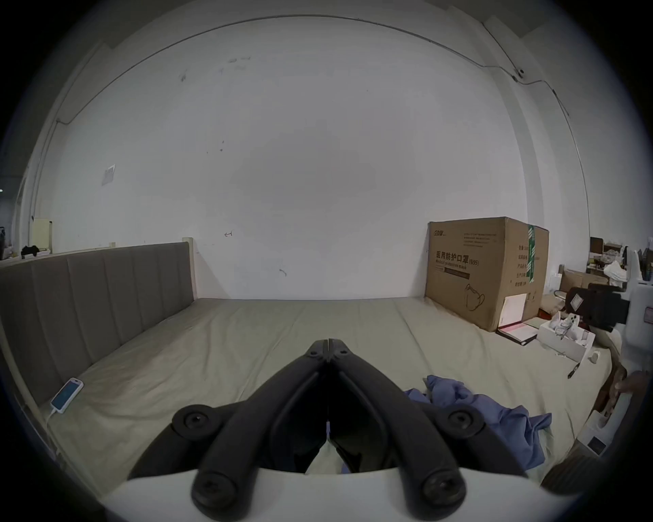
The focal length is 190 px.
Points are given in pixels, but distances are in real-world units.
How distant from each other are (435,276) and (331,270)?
2.181 ft

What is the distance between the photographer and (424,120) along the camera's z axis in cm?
105.8

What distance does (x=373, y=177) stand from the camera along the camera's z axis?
1.092 metres

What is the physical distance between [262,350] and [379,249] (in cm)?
87.1

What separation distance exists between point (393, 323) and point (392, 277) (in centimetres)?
44.5

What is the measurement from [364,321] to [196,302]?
3.112 feet

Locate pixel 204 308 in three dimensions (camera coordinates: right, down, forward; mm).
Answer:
(-657, 252, 885)

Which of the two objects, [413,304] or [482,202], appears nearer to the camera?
[413,304]

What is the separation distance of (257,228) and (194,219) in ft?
1.432

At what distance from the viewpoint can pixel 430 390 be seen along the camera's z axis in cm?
35.7

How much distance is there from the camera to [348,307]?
1008 mm

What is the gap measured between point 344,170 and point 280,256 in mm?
635

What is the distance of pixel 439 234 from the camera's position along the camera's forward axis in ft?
3.456

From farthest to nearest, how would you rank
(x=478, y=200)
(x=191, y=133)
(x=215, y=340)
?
1. (x=478, y=200)
2. (x=191, y=133)
3. (x=215, y=340)

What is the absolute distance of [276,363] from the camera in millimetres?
501

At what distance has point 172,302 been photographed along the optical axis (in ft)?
2.550

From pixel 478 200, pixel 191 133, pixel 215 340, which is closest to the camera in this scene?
pixel 215 340

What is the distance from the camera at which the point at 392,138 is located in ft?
3.497

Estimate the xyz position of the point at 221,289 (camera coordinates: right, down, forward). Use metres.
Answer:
(-0.651, 0.171, 1.083)

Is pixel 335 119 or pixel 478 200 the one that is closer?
pixel 335 119

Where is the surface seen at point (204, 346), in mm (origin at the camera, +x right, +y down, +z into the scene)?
(-418, 290, 536)

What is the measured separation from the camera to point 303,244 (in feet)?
3.616

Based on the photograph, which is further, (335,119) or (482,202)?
(482,202)
